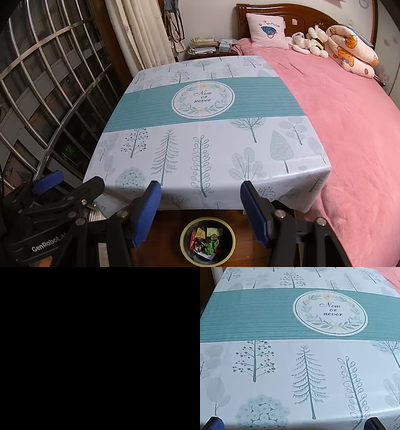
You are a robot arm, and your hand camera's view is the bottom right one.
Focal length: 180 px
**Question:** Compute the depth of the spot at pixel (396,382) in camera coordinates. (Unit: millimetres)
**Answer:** The spot at pixel (396,382) sits about 336 mm away.

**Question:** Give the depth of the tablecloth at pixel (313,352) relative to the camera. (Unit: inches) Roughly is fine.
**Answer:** Close to 15 in.

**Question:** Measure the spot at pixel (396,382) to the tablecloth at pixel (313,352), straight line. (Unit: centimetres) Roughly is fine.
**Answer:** Around 18 cm.

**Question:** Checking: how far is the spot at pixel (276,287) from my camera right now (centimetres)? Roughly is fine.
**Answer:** Its depth is about 54 cm.

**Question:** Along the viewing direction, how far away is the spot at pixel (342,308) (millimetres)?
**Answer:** Estimated at 488 mm.

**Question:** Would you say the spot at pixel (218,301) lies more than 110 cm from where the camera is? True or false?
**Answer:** False.

